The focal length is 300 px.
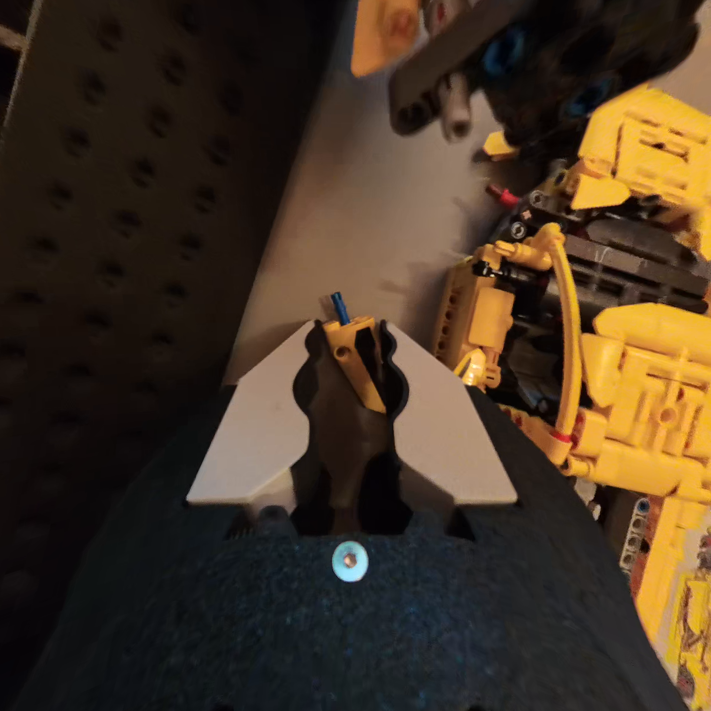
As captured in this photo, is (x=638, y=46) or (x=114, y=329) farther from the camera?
(x=114, y=329)

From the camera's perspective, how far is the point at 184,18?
0.117 m

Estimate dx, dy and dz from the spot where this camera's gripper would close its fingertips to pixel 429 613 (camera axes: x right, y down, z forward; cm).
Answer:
(1.2, 5.3, -10.8)

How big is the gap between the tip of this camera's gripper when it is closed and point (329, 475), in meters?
0.080

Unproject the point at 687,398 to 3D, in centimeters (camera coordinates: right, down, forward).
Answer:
(11.2, 1.5, 10.1)

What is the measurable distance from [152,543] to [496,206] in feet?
0.630

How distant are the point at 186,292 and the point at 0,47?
0.140 m

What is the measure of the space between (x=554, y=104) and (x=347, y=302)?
0.385 feet

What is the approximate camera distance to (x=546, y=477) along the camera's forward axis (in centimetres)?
6.7

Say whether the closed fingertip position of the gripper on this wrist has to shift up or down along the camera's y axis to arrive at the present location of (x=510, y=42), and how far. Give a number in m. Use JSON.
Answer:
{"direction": "up", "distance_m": 0.026}

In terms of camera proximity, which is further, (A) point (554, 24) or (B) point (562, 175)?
(B) point (562, 175)

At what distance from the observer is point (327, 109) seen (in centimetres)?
14.9

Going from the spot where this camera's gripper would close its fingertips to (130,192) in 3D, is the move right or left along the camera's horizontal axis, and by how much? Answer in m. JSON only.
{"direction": "left", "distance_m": 0.089}

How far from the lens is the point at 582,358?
9.8 centimetres

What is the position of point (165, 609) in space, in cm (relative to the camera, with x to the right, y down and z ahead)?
(-2.8, 3.8, 4.4)

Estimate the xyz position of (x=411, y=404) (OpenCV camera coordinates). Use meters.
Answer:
(0.016, 0.014, 0.087)

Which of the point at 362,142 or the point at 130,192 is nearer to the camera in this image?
the point at 130,192

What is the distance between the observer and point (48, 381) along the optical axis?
0.120 meters

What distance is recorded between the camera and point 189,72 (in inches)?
4.70

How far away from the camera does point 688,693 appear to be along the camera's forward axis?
0.600 ft

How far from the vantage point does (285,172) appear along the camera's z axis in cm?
14.4

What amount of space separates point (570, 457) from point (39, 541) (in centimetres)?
20.9

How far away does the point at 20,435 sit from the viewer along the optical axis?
11.9cm

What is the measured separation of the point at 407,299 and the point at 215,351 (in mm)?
99
